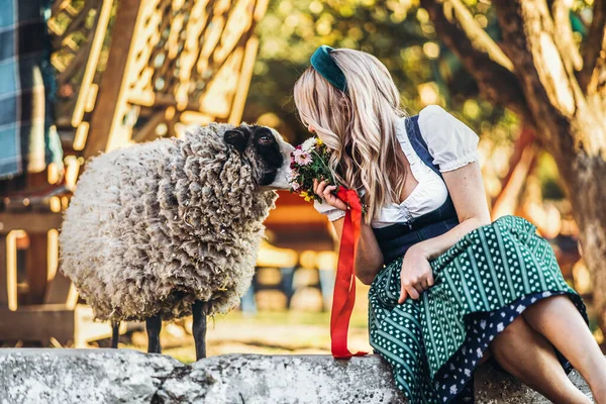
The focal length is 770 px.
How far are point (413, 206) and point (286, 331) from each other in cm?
491

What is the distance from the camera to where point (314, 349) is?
20.5ft

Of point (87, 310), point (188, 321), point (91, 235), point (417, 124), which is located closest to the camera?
point (417, 124)

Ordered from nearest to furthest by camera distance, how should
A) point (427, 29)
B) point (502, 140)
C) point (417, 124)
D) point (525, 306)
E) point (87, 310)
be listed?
point (525, 306) < point (417, 124) < point (87, 310) < point (427, 29) < point (502, 140)

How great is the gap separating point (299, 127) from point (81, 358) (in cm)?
1135

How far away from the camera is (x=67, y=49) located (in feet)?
19.5

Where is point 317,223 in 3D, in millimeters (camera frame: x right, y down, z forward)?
(317, 471, 16594)

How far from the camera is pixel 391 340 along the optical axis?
2.73 m

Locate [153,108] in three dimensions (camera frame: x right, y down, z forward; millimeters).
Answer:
(-1138, -709, 5809)

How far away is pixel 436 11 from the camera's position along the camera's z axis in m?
6.23

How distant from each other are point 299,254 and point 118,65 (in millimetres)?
4754

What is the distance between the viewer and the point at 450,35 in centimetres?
625

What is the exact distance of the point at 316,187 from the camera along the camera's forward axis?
9.72 ft

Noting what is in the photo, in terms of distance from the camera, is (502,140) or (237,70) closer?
(237,70)

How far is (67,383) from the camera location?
2.77 metres

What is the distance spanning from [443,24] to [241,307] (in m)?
6.14

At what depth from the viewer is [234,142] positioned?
3539 mm

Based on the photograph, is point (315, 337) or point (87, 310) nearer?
point (87, 310)

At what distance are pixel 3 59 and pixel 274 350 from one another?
3.05 metres

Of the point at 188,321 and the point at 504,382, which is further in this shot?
the point at 188,321

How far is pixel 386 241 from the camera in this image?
10.1ft

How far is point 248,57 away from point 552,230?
1207cm

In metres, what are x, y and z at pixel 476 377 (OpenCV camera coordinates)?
(0.63, 0.64, 2.78)
